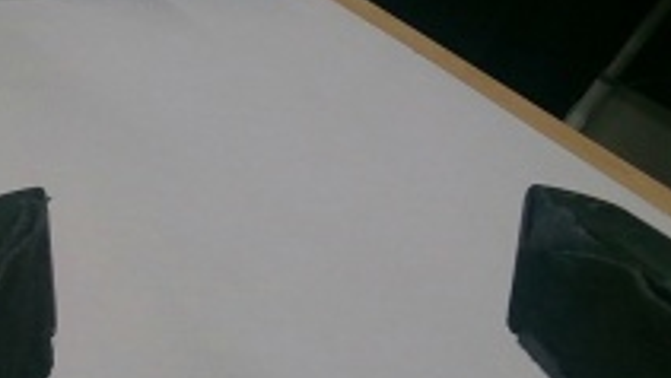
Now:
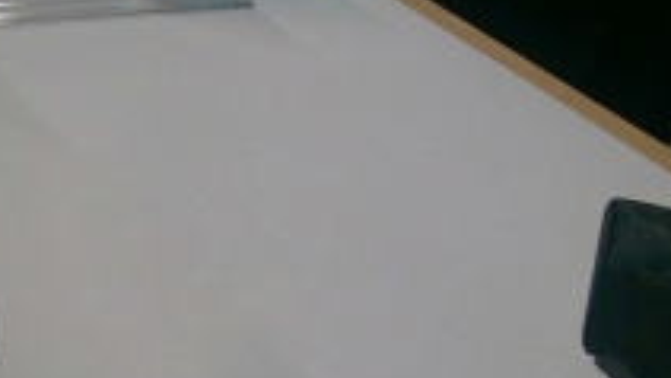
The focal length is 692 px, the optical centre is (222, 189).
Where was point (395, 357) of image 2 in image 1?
[294, 351]
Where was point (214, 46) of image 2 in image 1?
[106, 27]
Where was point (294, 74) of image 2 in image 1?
[191, 56]
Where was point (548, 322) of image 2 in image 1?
[448, 304]
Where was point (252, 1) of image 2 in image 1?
out of view
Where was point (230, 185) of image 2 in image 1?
[120, 177]
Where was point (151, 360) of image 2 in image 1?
hidden
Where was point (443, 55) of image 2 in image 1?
[345, 34]
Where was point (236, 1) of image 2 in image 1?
out of view
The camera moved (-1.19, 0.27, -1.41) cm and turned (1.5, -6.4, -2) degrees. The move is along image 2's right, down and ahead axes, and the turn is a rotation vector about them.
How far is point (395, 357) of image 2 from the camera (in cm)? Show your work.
Match in image 1: (294, 351)
Lens distortion: small
Without the rotation = (294, 351) rotated by (-1.5, 6.4, 2) degrees = (368, 377)
Parallax in x = 368 - 395 = -27 px
Pixels from centre = 368 - 222 = 146 px
Depth = (focal length × move right - pixels from centre × move ahead) / parallax = (692 × (-1.19) - 146 × (-1.41)) / (-27) = (-823.48 - (-205.86)) / (-27) = -617.62 / (-27) = 22.9 cm
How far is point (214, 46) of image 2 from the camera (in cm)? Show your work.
Match in image 1: (106, 27)
Lens distortion: small
Without the rotation = (106, 27) rotated by (-1.5, 6.4, 2) degrees = (190, 45)
Parallax in x = 190 - 214 = -24 px
Pixels from centre = 190 - 222 = -32 px
Depth = (focal length × move right - pixels from centre × move ahead) / parallax = (692 × (-1.19) - (-32) × (-1.41)) / (-24) = (-823.48 - 45.12) / (-24) = -868.6 / (-24) = 36.2 cm
